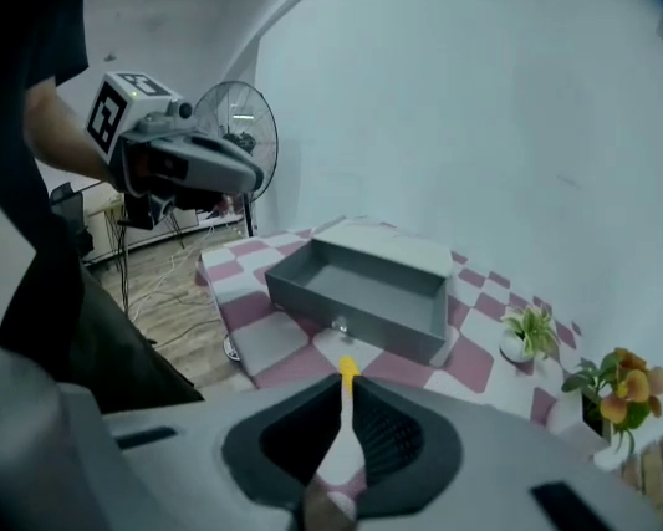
Distance (the spot at (386, 259), the spot at (475, 144)) (millimeters) ... 436
pixel of the container ... (363, 295)
